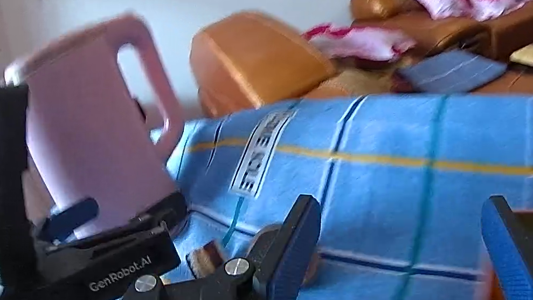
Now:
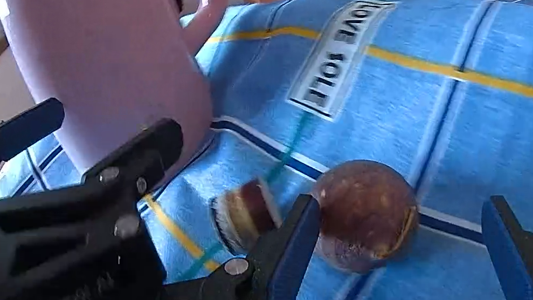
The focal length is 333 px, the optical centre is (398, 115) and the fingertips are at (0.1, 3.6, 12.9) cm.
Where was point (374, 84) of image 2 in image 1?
[281, 170]
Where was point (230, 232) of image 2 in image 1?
[199, 270]
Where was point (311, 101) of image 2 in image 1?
[244, 188]
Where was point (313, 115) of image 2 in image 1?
[245, 196]
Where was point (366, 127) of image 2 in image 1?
[278, 199]
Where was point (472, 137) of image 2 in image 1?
[347, 196]
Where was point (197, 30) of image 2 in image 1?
[165, 145]
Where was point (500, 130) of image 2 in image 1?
[365, 189]
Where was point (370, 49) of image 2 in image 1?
[277, 147]
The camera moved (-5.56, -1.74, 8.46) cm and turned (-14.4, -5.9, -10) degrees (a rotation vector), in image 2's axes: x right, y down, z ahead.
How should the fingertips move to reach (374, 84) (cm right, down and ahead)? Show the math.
Match in image 1: (281, 170)
Lens distortion: too large to triangulate
Depth ≈ 18.8 cm
Right of the camera = (x - centre x) · depth / focal length = (374 - 398) · 18.8 / 333 = -1.4 cm
Down from the camera = (y - centre y) · depth / focal length = (84 - 115) · 18.8 / 333 = -1.8 cm
From the fingertips = (right, down, depth) - fingertips = (-1.4, -1.8, 18.8) - (0.1, 3.6, 12.9) = (-1.5, -5.4, 5.9) cm
Would the fingertips close on that exact spot? no
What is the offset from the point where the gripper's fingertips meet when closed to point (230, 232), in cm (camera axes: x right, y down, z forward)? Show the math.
Match in image 1: (199, 270)
Lens distortion: too large to triangulate
Depth ≈ 13.1 cm
Right of the camera ≈ -7.7 cm
Down from the camera ≈ 5.3 cm
From the fingertips = (right, down, depth) - fingertips = (-7.7, 5.3, 13.1) - (0.1, 3.6, 12.9) = (-7.8, 1.7, 0.2) cm
Would the fingertips close on that exact spot? no
